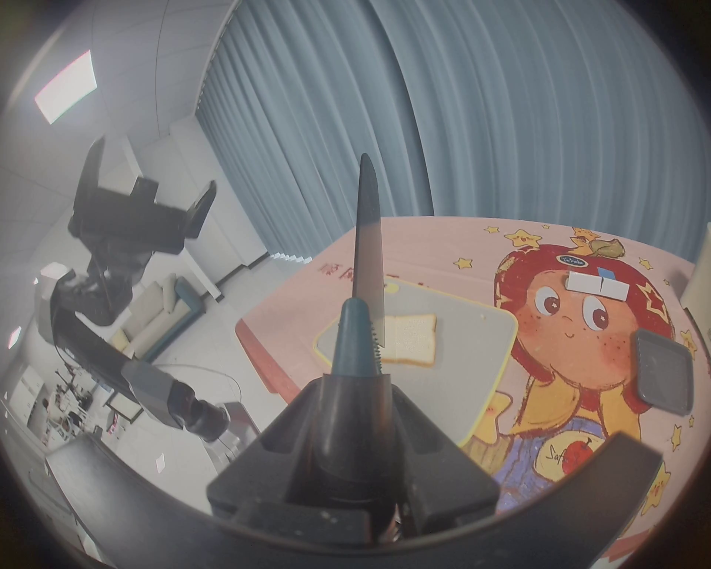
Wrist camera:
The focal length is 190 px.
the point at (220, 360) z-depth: 1.618 metres
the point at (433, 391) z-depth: 0.189 metres
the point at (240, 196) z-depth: 2.601 metres
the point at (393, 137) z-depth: 0.875 metres
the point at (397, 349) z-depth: 0.238 metres
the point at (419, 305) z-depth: 0.296 metres
